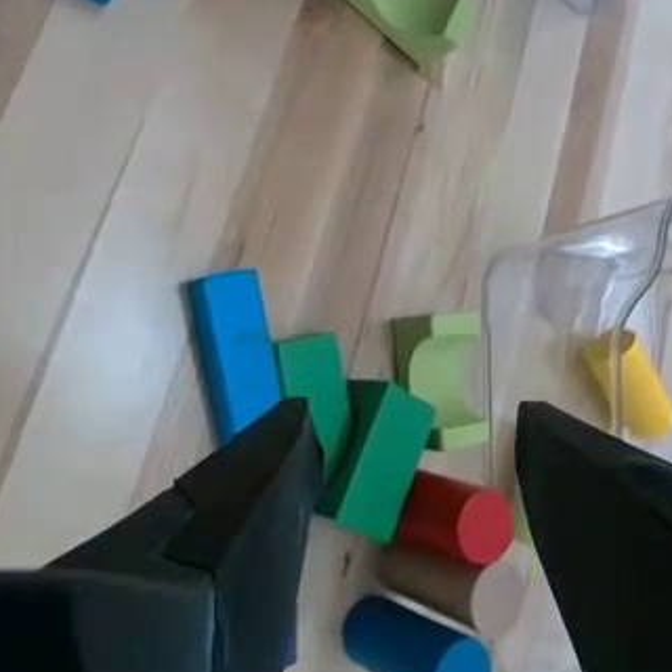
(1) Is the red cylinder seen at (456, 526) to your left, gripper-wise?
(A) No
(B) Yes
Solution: A
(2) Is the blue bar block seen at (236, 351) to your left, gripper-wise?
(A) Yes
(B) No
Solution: A
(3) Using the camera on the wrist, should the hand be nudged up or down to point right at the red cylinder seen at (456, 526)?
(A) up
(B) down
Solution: B
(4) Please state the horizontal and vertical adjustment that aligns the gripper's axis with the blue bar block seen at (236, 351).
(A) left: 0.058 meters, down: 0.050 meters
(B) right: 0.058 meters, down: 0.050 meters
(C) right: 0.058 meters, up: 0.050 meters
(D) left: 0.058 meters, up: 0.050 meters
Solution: A
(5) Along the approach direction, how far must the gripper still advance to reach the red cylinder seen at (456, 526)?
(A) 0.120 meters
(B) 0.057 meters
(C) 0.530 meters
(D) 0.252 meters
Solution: A
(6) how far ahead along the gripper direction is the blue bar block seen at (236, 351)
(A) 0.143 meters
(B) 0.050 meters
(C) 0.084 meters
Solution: A
